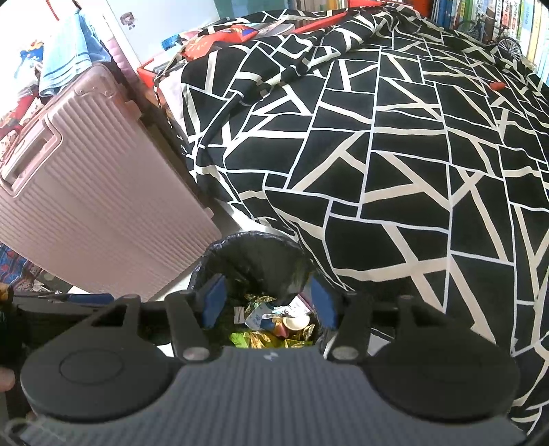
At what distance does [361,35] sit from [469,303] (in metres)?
0.409

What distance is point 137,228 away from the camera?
64.9 centimetres

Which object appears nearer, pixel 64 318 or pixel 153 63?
pixel 64 318

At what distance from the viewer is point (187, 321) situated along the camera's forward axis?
7.0cm

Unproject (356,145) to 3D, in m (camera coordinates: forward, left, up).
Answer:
(0.235, -0.083, 0.071)

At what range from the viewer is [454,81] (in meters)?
0.265

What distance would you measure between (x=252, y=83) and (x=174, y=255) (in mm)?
675

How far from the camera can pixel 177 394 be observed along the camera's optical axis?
4.1cm

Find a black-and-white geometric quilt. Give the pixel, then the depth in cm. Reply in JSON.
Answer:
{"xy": [395, 154], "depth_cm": 22.0}

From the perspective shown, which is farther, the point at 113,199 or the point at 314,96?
the point at 113,199

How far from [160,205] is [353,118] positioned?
0.569 m

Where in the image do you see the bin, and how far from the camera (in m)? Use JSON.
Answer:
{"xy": [254, 261], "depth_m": 0.562}

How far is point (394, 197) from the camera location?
0.200m

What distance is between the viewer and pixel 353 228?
196mm

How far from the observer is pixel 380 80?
0.290 metres

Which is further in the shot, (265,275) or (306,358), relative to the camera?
(265,275)

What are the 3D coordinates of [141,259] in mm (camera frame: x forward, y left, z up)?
(729, 411, -132)

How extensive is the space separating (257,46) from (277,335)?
1.829ft

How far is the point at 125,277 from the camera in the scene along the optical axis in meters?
0.726
